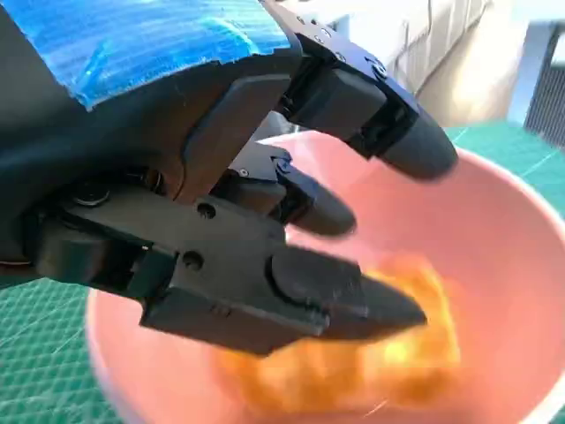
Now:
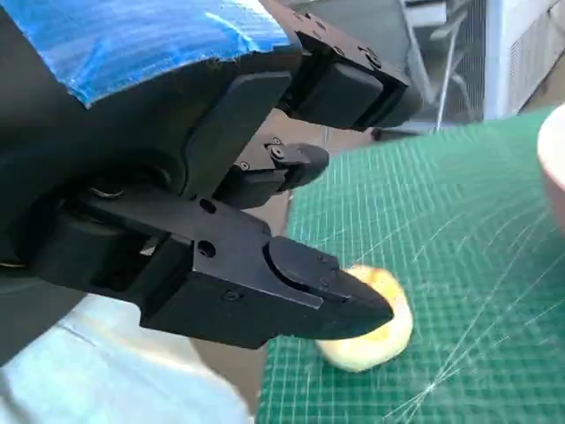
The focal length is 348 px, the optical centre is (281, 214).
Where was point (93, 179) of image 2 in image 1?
on the gripper
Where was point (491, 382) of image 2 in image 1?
out of view
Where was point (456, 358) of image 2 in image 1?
out of view
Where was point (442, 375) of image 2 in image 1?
out of view
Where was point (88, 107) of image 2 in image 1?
on the gripper
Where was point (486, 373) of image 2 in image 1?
out of view
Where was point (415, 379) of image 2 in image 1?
out of view
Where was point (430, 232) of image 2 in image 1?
hidden
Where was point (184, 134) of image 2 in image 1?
on the gripper
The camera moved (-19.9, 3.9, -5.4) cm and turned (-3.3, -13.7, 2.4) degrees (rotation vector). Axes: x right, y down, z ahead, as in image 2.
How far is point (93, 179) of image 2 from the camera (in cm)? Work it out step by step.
Match in image 1: it moves with the camera, so can't triangulate
Estimated depth: about 6.0 cm
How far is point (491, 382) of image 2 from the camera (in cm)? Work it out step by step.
Match in image 1: out of view, so can't triangulate
Estimated depth: about 22.7 cm
